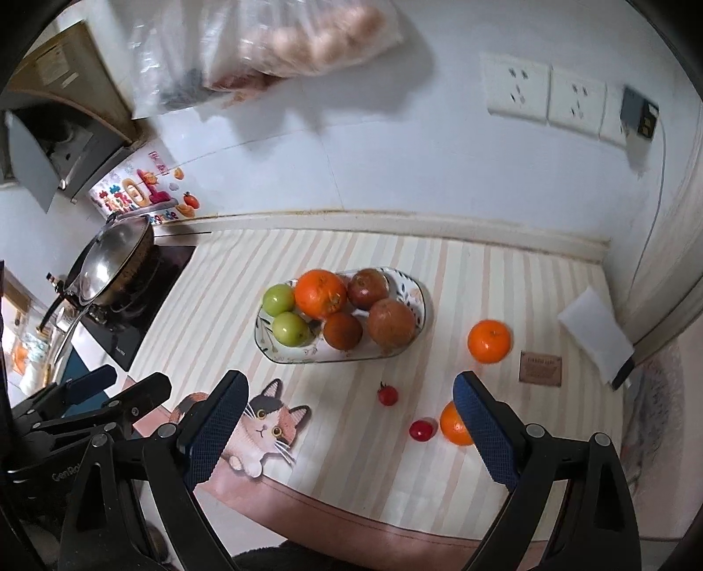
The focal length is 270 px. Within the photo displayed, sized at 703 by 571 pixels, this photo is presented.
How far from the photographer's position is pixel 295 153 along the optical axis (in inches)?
17.25

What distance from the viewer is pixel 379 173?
43.1 cm

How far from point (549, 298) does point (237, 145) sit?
644mm

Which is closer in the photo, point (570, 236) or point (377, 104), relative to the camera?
point (377, 104)

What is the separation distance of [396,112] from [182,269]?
64.8 centimetres

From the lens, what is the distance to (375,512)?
270mm

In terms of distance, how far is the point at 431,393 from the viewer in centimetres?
34.7

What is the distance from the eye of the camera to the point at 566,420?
0.265 m

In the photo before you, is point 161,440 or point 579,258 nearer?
point 161,440

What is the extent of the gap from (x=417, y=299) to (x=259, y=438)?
0.324 m

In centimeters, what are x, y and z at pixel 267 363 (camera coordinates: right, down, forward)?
(-13.7, 10.8, 43.2)

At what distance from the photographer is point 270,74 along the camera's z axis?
24.8 cm

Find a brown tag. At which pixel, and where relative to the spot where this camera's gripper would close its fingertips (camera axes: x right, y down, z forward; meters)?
(540, 369), offset (0.278, 0.066, 0.189)

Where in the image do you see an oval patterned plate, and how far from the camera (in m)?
(422,303), 0.394 m

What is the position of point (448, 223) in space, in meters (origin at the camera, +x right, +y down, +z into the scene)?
(0.181, -0.138, 0.464)

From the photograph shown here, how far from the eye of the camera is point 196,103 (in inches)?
10.43

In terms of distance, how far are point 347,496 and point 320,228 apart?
50.8 cm

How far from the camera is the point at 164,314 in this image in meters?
0.571

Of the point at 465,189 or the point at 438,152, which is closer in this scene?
the point at 438,152

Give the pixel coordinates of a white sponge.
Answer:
[592,338]
